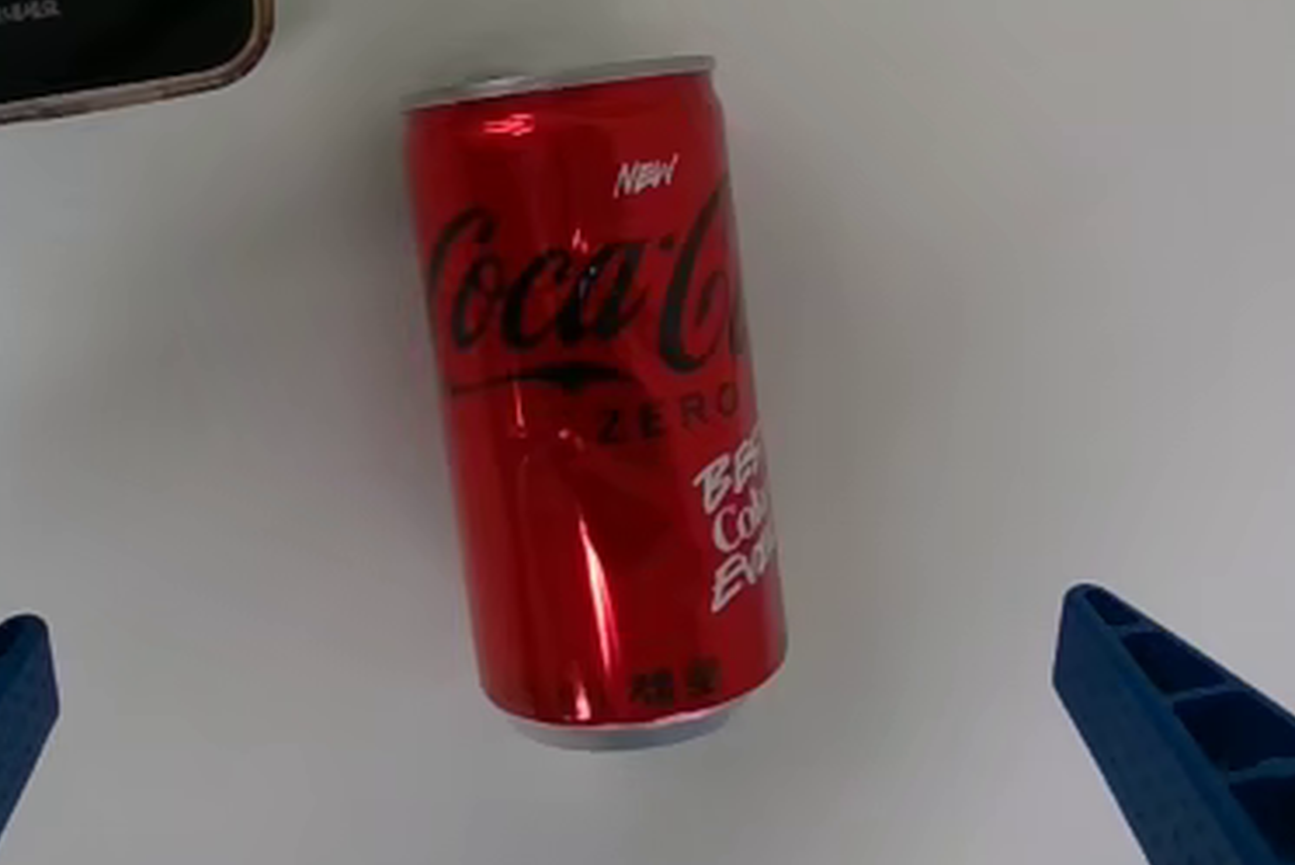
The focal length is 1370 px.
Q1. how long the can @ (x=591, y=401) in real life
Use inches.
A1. close to 3.9 inches

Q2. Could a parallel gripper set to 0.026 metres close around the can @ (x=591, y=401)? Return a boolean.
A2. False

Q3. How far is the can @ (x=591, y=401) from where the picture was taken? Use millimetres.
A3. It's 204 millimetres away.

